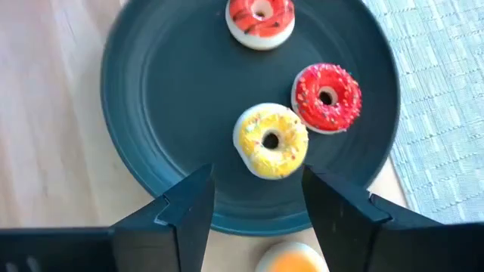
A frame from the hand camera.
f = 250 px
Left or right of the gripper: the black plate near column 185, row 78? Left.
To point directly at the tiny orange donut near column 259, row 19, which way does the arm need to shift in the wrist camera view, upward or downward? Up.
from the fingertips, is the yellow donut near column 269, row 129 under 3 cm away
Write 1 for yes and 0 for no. 0
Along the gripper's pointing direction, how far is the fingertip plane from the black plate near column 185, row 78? Around 8 cm.
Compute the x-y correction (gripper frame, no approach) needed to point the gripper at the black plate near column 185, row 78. 5 cm to the left / 3 cm up.
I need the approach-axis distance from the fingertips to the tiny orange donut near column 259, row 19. Around 9 cm.
